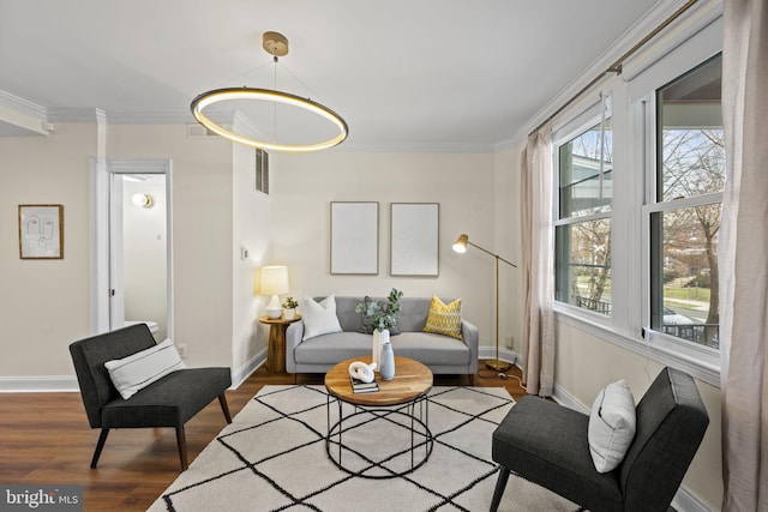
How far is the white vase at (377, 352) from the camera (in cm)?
268.8
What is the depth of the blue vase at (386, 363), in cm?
244.9
